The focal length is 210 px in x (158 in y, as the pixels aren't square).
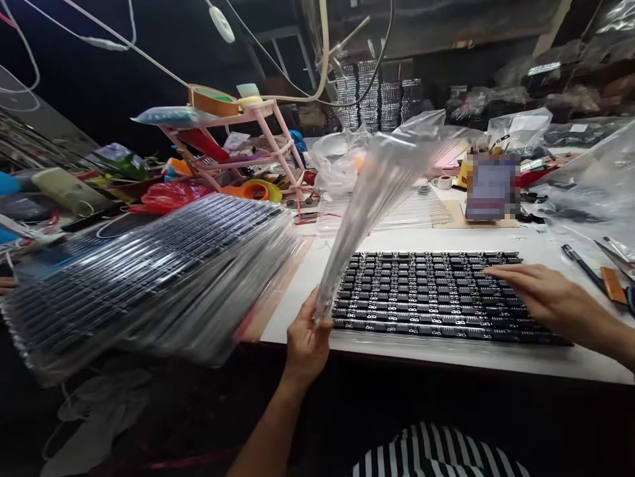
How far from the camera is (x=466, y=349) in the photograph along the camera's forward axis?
23.9 centimetres

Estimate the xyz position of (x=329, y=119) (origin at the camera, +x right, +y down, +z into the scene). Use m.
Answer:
(0.202, -2.440, 3.168)

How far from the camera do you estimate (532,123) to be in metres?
0.500

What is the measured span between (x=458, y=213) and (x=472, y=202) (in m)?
0.071

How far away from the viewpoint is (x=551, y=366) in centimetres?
19.7

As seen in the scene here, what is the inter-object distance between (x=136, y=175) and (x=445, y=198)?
1.049 metres

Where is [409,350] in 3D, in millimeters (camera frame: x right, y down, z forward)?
(126, 206, 266)

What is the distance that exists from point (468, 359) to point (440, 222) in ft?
1.172

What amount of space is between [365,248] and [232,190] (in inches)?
20.13

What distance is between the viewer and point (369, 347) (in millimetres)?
288

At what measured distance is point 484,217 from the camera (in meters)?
0.389

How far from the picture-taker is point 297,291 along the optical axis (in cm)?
40.8

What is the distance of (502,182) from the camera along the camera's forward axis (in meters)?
0.376

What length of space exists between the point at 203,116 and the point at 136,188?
18.15 inches

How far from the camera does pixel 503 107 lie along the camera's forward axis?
4.924 ft

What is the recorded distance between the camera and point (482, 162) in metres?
0.380

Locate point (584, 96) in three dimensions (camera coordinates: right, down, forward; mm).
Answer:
(2435, -1759, 1402)

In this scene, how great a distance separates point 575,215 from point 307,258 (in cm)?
59.8
